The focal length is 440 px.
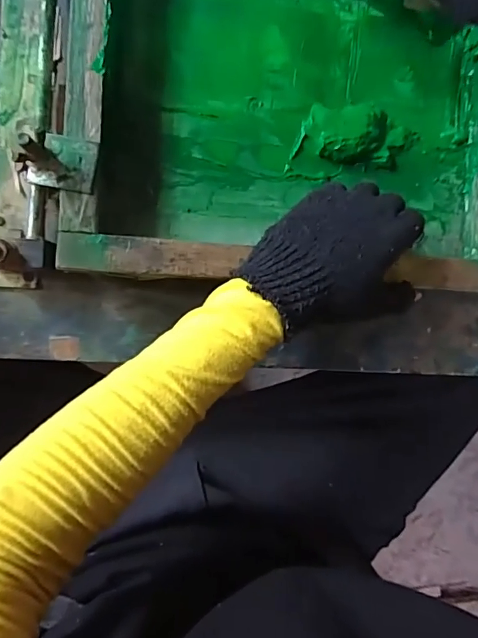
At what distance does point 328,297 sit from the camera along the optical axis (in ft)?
1.053

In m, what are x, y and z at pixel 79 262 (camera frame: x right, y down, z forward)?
(-0.120, -0.044, 0.335)

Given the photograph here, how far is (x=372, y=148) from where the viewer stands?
0.394m

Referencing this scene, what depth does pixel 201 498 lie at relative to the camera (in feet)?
1.424

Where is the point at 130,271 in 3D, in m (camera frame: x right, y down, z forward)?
(-0.084, -0.038, 0.342)

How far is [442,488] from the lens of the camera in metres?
1.046

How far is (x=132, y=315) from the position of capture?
1.287 feet

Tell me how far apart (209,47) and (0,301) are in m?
0.286

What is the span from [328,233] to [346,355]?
0.145 meters

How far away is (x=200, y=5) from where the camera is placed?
375mm

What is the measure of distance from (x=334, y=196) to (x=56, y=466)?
264mm

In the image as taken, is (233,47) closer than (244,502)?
Yes

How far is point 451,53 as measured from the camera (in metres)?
0.419

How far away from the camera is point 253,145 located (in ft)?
1.276

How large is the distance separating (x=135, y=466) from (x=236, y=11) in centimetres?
38.6

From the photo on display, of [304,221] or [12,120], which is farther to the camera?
[12,120]

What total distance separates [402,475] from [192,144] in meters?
0.421

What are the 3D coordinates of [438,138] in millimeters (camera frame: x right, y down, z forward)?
(197, -179, 418)

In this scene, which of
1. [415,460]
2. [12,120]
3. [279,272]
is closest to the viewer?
[279,272]

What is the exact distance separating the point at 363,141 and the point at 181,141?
0.164 meters

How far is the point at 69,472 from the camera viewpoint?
0.263 meters

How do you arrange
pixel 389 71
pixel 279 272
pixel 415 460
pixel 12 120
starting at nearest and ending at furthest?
pixel 279 272, pixel 12 120, pixel 389 71, pixel 415 460

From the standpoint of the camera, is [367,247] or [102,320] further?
[102,320]
